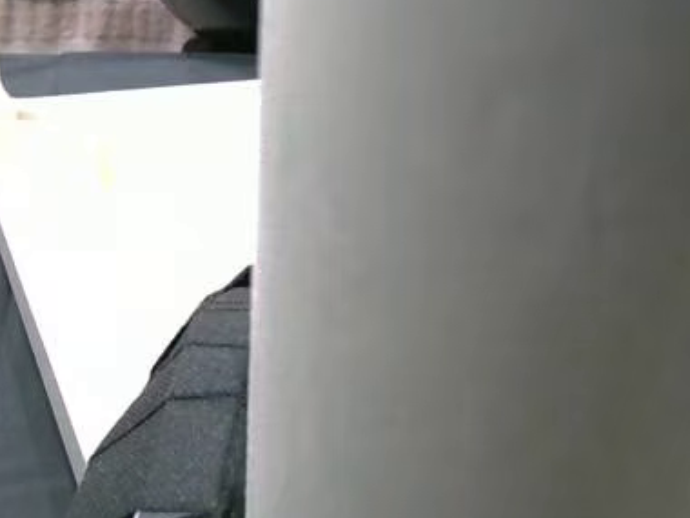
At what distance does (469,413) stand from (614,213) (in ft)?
0.062

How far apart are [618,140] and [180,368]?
0.049m

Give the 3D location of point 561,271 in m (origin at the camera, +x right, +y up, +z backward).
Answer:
(0.015, -0.001, -0.050)

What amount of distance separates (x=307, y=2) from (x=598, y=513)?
0.045 m

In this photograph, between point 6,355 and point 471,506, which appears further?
point 6,355

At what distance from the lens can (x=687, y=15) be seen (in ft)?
0.141

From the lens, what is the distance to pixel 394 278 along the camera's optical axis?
0.054 meters

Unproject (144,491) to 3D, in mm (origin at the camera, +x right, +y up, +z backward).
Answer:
(-17, -20, -65)

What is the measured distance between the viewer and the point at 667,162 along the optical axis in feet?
0.151

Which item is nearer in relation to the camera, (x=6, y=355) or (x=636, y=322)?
(x=636, y=322)

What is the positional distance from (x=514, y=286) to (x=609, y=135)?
0.012 m

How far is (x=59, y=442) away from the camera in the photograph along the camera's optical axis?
25.9 cm

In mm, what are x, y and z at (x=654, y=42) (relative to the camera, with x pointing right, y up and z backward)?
(19, 13, -44)

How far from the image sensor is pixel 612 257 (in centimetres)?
4.9

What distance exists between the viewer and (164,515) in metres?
0.063

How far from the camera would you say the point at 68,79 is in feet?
1.935

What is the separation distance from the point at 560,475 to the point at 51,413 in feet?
0.817

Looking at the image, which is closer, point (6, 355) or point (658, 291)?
point (658, 291)

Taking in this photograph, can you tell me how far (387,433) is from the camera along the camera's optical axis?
59 mm

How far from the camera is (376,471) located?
6.1 centimetres
